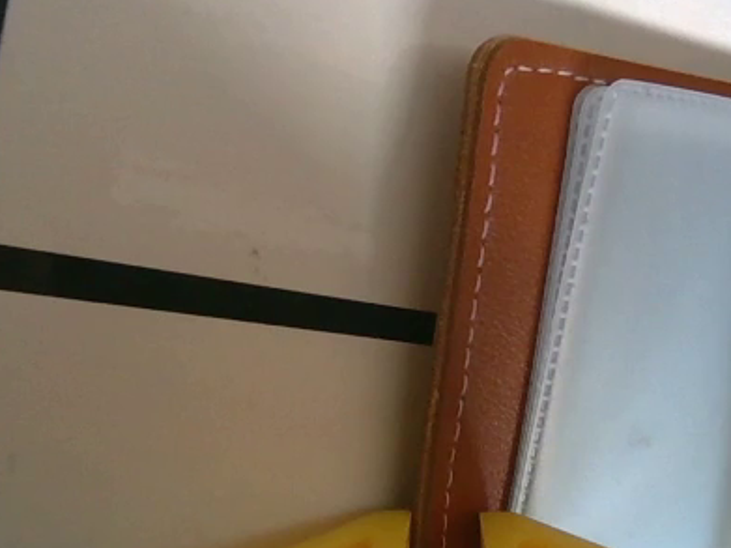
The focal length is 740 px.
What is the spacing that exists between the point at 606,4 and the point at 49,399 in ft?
0.254

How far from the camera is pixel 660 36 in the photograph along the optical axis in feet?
0.315

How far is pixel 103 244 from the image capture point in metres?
0.070

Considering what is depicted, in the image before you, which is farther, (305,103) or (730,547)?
(730,547)

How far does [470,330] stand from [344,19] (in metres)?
0.035

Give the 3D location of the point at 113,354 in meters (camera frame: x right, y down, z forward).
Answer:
(-0.024, 0.008, 0.073)

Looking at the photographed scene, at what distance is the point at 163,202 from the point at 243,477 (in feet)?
0.102

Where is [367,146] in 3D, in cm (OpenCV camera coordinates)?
(0.0, -1.4, 8.0)

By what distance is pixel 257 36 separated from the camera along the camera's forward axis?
73mm

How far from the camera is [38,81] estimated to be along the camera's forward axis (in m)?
0.065

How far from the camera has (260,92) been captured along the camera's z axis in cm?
7.4

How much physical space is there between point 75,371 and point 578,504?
0.062 m

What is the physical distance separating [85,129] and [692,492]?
0.091 metres

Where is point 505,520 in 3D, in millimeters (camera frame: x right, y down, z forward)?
(16, 29, 85)

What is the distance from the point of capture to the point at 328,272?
0.081 metres

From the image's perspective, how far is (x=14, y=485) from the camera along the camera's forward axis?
7.1 cm

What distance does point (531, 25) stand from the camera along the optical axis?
86 mm

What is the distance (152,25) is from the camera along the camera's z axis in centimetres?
6.8

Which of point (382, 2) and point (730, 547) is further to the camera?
point (730, 547)
